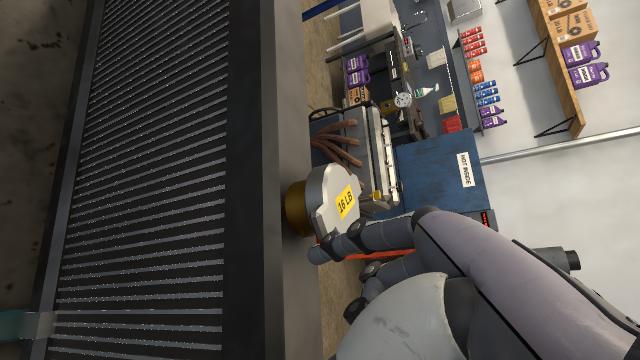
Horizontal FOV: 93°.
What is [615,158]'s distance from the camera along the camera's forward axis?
271.7 cm

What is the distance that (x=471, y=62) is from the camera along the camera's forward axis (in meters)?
3.335

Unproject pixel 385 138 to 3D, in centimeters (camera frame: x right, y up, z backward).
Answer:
(34.3, 21.8, -160.9)

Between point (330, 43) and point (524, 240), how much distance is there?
10.545 feet

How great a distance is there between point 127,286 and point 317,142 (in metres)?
1.293

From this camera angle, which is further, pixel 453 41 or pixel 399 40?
pixel 453 41

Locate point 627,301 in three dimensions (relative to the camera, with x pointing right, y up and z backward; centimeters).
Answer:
(249.1, -98.4, -248.5)

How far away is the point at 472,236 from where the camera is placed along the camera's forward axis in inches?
3.38

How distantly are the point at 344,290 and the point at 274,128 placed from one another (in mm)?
3021

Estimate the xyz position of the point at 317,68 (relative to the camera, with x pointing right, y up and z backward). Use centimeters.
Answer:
(-2.9, 128.1, -352.5)

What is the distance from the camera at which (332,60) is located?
3.758m

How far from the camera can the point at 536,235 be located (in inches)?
113.15

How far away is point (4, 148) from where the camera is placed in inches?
13.84

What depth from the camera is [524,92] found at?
10.463 ft

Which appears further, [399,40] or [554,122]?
[399,40]

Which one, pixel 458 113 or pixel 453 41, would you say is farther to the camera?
pixel 453 41

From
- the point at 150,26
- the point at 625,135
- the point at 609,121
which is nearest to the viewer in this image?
the point at 150,26

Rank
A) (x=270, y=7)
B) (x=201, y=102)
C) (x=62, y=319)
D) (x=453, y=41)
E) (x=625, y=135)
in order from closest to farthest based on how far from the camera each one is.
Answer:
(x=270, y=7)
(x=201, y=102)
(x=62, y=319)
(x=625, y=135)
(x=453, y=41)

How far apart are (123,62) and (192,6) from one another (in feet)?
0.385

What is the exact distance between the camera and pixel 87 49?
0.402m

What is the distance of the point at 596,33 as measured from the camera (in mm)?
2728

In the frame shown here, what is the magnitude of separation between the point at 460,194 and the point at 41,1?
270.6cm

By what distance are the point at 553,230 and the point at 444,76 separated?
6.560 ft
